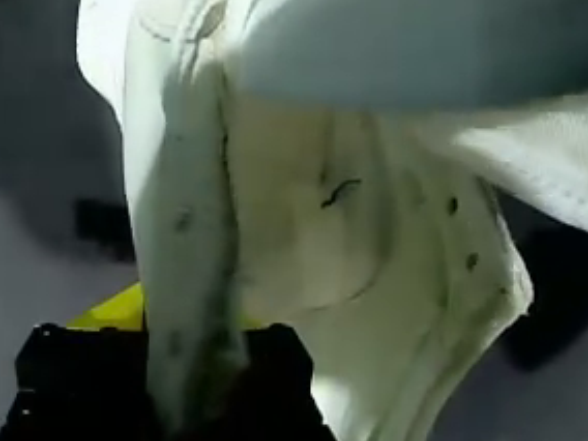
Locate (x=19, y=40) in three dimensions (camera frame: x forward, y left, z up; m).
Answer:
(0.166, 0.130, 0.084)

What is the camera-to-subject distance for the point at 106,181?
0.592 ft

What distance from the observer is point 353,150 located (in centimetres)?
16.5

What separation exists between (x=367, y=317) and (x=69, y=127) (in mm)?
156

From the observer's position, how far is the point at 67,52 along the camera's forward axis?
17.0 centimetres

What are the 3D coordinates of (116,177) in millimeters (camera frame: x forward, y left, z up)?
(180, 77, 18)

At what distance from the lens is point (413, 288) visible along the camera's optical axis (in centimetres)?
18.4

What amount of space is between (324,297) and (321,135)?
0.208ft

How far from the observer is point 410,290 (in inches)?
7.25

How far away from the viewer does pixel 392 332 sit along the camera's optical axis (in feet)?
0.60

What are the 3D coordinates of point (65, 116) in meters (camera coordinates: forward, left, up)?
(0.174, 0.103, 0.045)

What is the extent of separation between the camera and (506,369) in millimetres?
218

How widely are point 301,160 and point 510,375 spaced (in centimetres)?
17.9

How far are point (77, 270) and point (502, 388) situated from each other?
0.24 m

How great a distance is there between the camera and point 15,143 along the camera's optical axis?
17.3cm

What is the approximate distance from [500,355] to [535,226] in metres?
0.07

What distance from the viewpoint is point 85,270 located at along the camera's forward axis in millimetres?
185

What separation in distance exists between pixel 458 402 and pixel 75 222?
220 mm
